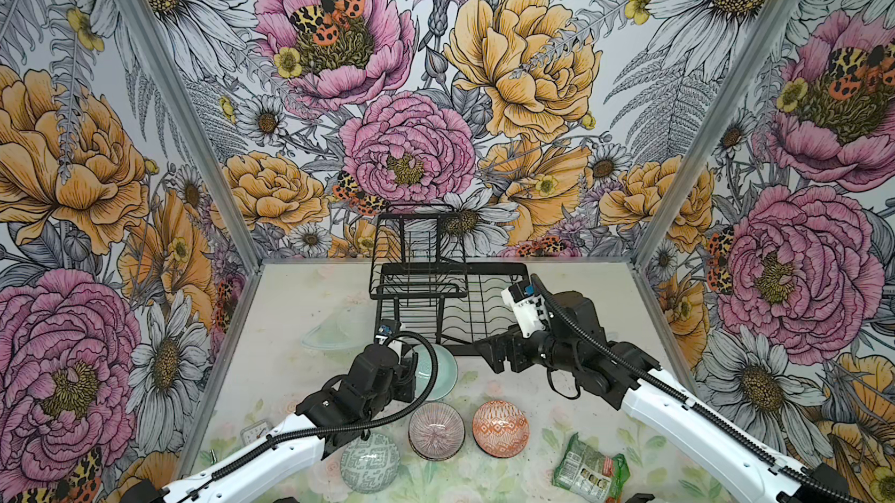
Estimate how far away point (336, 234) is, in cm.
121.3
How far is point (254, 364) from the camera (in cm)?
100.5
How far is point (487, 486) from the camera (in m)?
0.83
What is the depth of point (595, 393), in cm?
55.6
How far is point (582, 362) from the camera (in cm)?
57.9
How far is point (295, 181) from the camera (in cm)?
107.0
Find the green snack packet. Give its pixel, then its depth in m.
(600, 478), 0.801 m
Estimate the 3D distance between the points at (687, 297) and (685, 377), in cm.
20.7
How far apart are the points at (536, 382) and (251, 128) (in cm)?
91.0
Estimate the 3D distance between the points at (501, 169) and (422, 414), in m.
0.64
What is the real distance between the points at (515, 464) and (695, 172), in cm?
83.5
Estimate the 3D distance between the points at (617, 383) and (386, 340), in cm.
35.8
